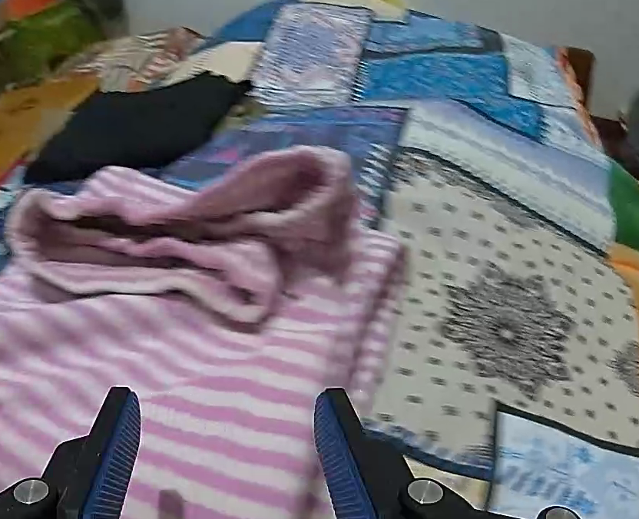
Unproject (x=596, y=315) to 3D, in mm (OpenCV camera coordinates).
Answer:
(216, 38, 319)

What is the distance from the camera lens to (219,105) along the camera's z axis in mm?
526

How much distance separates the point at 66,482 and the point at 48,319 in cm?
14.4

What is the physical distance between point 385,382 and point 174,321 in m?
0.121

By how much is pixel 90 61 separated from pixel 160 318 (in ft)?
3.859

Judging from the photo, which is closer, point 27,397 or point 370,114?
point 27,397

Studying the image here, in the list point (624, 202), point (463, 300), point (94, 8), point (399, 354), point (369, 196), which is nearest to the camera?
point (399, 354)

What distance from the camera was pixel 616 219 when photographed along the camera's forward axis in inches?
16.28

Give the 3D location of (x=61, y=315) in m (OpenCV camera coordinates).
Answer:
(-0.117, 0.025, 0.194)

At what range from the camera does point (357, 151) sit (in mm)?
408

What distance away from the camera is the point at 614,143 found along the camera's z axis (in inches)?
60.58

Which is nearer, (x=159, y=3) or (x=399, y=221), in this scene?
(x=399, y=221)

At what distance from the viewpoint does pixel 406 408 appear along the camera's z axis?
24.5cm

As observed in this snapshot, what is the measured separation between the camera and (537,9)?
137.8cm

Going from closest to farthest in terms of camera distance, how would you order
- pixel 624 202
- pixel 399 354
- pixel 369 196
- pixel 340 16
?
1. pixel 399 354
2. pixel 369 196
3. pixel 624 202
4. pixel 340 16

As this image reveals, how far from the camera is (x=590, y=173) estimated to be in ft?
1.450

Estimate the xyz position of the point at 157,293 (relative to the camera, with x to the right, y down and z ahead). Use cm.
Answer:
(-7.8, 1.6, 21.8)

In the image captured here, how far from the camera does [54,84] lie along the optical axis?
3.097 feet

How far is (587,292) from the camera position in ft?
1.084

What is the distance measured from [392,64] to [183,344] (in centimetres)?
60.4

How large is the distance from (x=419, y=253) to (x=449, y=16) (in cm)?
147.3

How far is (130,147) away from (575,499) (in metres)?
0.525

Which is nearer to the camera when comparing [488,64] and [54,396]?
[54,396]
